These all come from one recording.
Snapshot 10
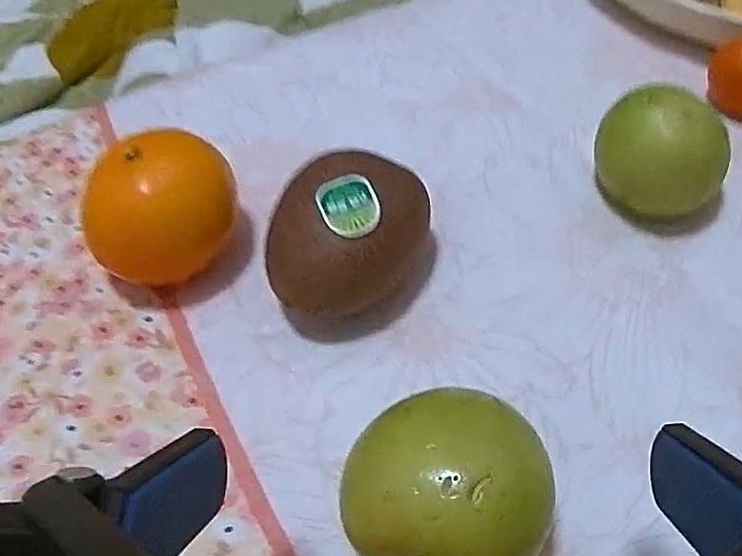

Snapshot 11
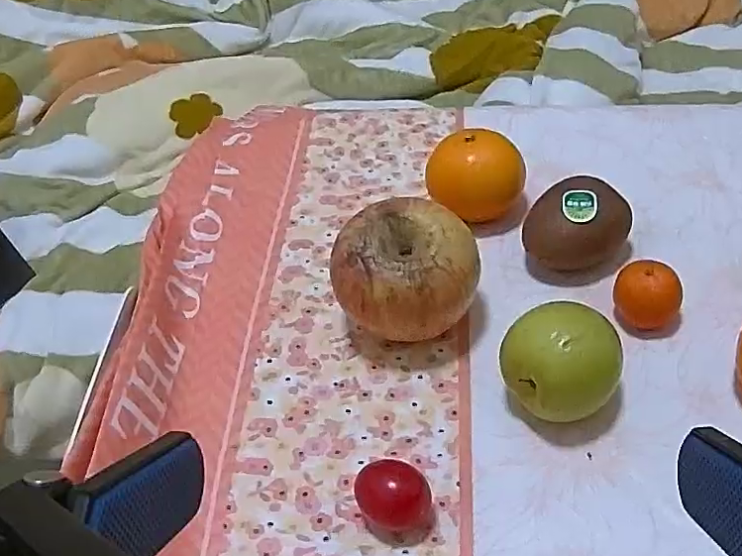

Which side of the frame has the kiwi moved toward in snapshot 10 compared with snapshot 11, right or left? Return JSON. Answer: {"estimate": "left"}
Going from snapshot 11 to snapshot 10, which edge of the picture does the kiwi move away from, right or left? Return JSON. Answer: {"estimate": "right"}
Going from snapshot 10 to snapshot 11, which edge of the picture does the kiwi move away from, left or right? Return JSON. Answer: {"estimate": "left"}
